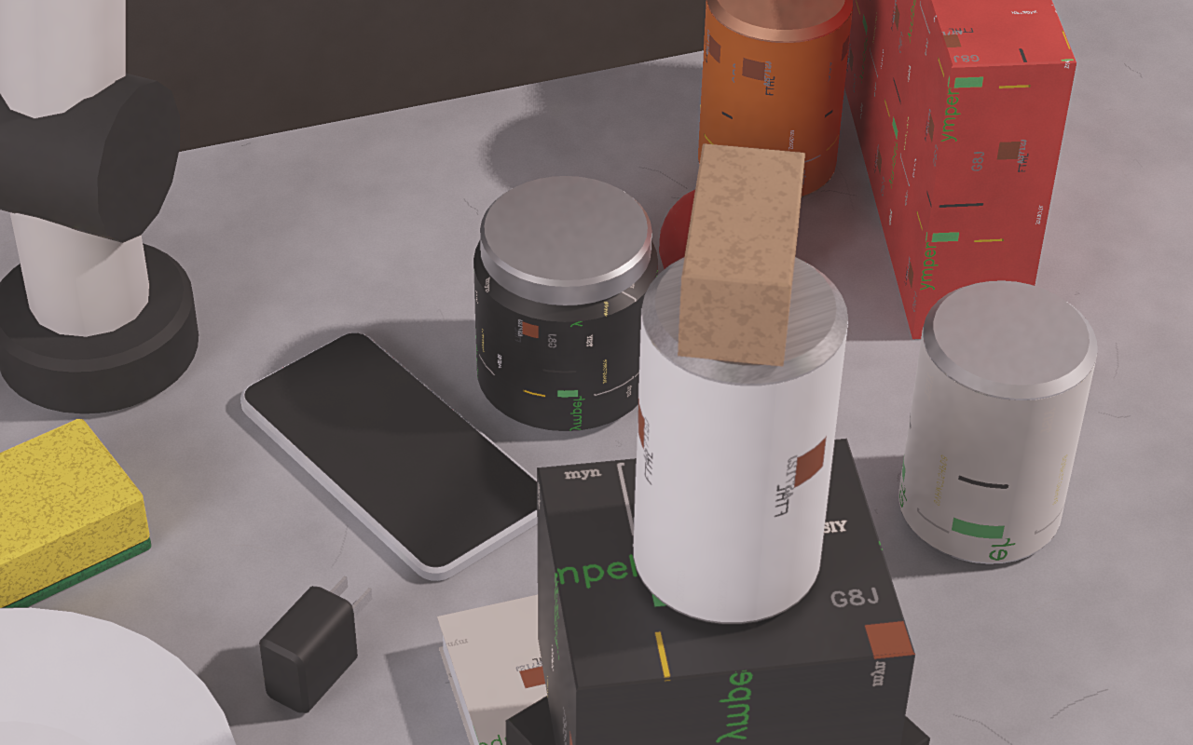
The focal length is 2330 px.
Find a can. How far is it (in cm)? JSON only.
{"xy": [776, 79], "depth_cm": 116.5}
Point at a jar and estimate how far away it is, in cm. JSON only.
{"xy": [562, 302], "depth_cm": 103.9}
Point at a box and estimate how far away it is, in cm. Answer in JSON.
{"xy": [705, 668], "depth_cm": 79.0}
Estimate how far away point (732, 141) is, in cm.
120.0
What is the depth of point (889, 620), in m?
0.807
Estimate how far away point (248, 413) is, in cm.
109.9
